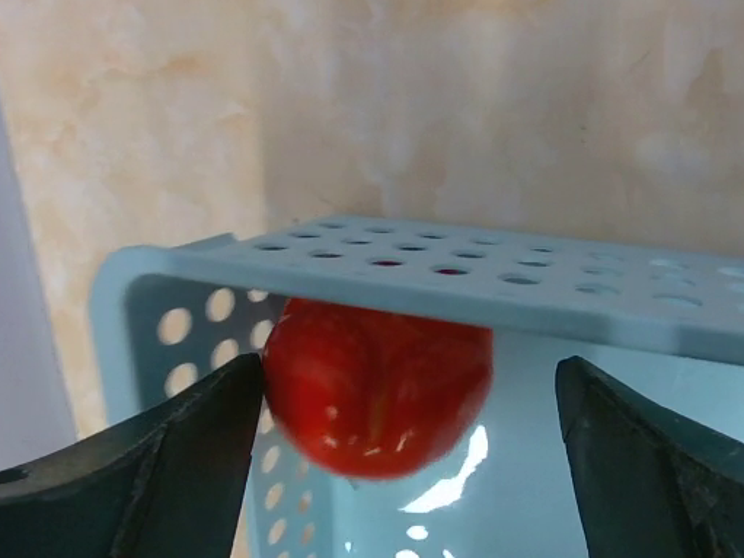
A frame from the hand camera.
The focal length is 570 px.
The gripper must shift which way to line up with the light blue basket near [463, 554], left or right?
right
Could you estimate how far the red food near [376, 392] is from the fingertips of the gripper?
0.9 inches
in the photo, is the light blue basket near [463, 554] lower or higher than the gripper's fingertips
lower
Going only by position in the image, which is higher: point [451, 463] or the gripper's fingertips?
the gripper's fingertips
